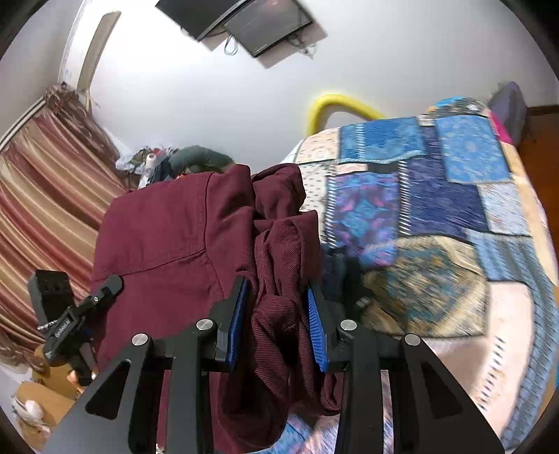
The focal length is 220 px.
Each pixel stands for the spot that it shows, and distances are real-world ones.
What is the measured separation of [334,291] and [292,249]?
0.275 meters

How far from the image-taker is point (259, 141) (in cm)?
143.3

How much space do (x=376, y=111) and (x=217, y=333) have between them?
138.4 cm

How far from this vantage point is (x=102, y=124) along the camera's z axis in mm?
1392

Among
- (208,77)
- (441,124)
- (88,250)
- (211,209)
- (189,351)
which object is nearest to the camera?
(189,351)

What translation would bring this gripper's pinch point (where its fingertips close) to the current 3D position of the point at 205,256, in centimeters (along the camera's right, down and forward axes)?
(-5.2, -1.7, 2.9)

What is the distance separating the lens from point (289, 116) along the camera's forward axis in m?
1.224

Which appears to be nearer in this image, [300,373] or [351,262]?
[300,373]

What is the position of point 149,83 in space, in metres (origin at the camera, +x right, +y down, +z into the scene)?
(-0.886, -1.060, 1.087)

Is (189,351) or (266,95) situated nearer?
(189,351)

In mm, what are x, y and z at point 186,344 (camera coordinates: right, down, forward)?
(-30, 39, 63)

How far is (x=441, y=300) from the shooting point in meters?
0.222

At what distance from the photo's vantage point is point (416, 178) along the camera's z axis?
404 millimetres

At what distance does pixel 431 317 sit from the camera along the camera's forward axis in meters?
0.223

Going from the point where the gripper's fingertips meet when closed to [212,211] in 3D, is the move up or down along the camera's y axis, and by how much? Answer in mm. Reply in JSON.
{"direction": "up", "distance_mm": 53}

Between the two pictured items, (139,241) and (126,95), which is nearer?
(139,241)

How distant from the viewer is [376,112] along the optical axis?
103.3 cm

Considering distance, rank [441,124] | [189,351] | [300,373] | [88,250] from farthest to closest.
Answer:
1. [88,250]
2. [441,124]
3. [300,373]
4. [189,351]

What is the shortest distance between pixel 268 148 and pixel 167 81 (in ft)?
2.939

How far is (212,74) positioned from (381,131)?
1.105m

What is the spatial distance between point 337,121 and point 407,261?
116.9 cm

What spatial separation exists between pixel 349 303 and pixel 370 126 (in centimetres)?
49.6

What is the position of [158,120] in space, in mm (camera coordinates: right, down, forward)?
(-890, -872, 1356)

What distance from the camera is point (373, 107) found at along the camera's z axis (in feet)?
3.363

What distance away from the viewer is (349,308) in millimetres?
333

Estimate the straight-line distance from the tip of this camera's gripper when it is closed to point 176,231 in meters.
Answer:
0.100

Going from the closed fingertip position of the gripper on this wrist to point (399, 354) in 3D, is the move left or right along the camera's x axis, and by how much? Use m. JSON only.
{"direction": "right", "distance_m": 0.044}
